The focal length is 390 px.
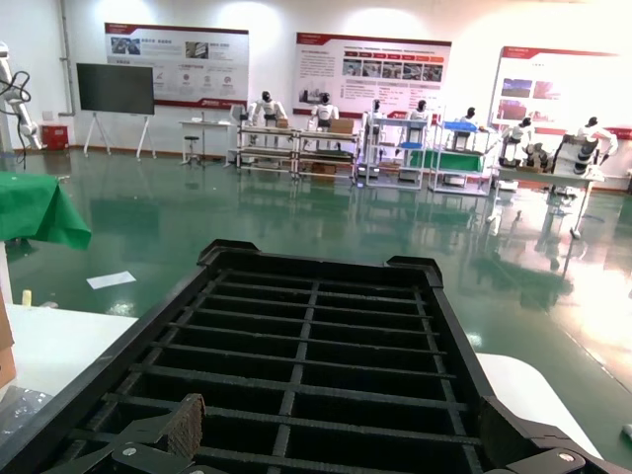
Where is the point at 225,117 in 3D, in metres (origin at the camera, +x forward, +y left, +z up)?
(6.527, 1.562, 2.070)

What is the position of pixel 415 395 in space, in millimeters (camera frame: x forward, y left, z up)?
(372, -94, -151)

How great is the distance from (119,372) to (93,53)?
309.12 inches

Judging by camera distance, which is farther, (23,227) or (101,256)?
(101,256)

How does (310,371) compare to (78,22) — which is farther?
(78,22)

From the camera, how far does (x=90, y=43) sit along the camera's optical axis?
254.46 inches

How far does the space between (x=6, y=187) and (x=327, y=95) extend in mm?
5317

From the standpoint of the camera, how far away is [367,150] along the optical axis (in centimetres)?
593.9

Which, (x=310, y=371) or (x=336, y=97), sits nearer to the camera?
(x=310, y=371)

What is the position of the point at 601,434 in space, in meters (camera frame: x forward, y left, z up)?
(1.582, -1.174, -0.805)

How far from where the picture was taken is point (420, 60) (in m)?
5.981

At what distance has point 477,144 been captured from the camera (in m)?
5.806

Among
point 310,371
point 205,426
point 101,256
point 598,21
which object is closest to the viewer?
point 205,426

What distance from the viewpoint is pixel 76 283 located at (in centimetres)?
240.4

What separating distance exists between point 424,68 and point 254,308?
251.84 inches

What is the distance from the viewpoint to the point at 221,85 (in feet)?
21.016

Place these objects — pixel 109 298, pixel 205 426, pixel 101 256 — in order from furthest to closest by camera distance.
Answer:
pixel 101 256 > pixel 109 298 > pixel 205 426

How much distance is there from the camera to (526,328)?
2349mm

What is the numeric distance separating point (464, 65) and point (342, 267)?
20.956ft

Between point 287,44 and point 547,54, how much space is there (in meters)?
3.946

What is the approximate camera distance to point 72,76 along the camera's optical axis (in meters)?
6.667

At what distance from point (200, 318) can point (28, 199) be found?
1.715 metres

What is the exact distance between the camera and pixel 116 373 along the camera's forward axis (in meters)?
0.328
